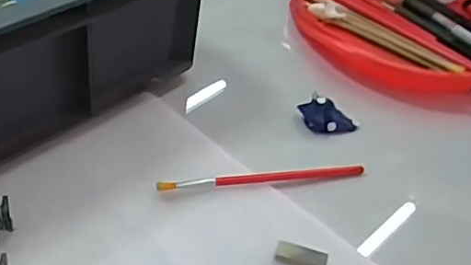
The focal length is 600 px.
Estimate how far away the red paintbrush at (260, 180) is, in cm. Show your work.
Edge pixels: (155, 187), (365, 170)
Physical size across the line of sight ≈ 16.0 cm
Size in pixels = √((365 − 155)² + (187 − 170)²) = 211 px
Depth = focal length × physical size ÷ size in pixels = 600 × 16.0 ÷ 211 = 45.5 cm
